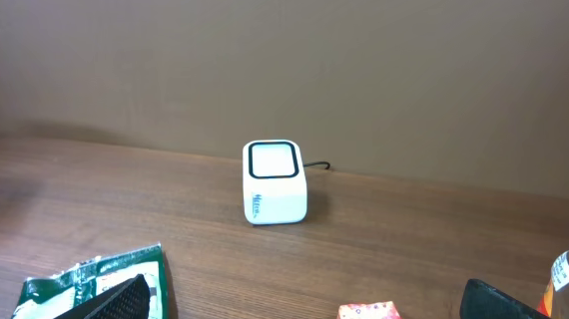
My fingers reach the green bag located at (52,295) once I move 25.5cm left, 17.2cm down and 16.9cm forward.
